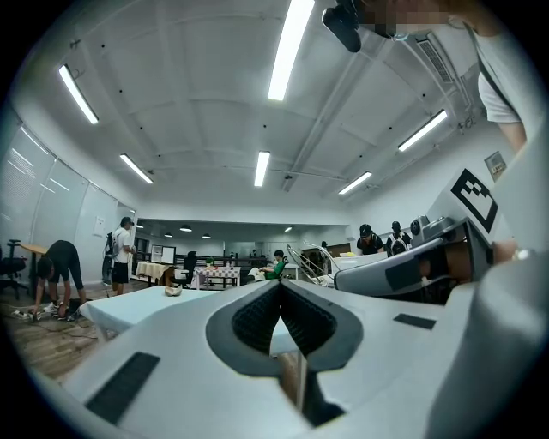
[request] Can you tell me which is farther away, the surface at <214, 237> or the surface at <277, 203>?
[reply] The surface at <214, 237>.
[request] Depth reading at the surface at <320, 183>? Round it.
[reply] 14 ft.
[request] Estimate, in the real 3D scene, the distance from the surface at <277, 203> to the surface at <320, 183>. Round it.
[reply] 5 ft.
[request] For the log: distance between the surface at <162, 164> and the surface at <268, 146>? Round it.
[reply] 11 ft.
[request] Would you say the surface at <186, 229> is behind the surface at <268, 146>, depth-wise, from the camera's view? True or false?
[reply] True.
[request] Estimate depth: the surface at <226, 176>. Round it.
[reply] 13 ft.
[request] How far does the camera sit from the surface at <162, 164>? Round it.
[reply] 10 ft.
